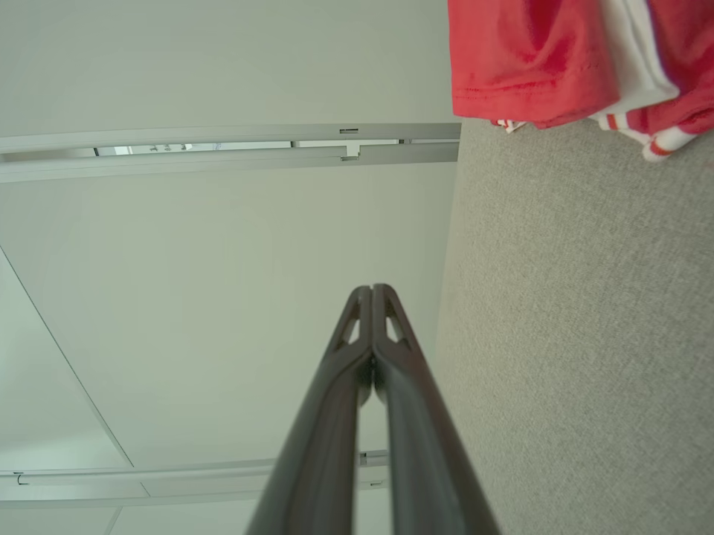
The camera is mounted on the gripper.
For the spot at pixel <203, 484> versus the spot at pixel <324, 38>, the deeper object is the spot at pixel <203, 484>.
For the spot at pixel <133, 146> versus the spot at pixel <477, 114>, the deeper object is the spot at pixel <133, 146>.
For the spot at pixel <509, 336> versus the spot at pixel <222, 227>, the deeper object is the spot at pixel <222, 227>.
The camera is separated from the spot at pixel <152, 507> by 145cm.
The real-world distance between the spot at pixel <509, 336> and the spot at pixel <203, 484> is approximately 149cm.
The actual distance between the spot at pixel <324, 38> and the spot at pixel <477, 114> is close to 52cm.
